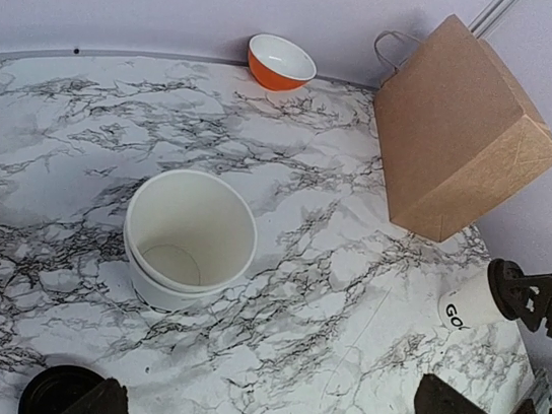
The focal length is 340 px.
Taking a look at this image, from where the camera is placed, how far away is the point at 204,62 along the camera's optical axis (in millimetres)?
510

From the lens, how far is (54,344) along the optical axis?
237 millimetres

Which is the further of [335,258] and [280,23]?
[280,23]

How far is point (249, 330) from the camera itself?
1.072 ft

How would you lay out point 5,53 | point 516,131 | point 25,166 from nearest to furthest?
1. point 25,166
2. point 516,131
3. point 5,53

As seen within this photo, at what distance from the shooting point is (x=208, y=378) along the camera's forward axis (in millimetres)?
283

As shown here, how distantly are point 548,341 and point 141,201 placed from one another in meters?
0.785

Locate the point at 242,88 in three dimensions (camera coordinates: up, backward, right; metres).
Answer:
(0.185, -0.514, -0.052)

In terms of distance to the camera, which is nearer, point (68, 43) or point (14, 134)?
point (14, 134)

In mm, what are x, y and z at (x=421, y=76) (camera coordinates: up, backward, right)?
(228, -534, 254)

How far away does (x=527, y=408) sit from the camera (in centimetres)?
43.8

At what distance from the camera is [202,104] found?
460 millimetres

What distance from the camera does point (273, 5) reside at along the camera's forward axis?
1.616 feet

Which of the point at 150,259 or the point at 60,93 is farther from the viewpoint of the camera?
the point at 60,93

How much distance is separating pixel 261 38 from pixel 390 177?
0.314m

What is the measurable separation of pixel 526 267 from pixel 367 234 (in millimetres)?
427

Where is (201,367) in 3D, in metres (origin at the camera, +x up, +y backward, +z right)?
(-0.148, -0.287, -0.068)

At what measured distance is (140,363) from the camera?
264 millimetres

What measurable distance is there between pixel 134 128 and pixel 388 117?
17.52 inches

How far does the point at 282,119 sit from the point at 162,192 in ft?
1.058

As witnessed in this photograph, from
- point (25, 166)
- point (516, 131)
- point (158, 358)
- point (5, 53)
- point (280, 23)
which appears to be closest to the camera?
point (158, 358)

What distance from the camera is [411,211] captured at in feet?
1.563

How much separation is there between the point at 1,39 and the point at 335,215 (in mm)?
559
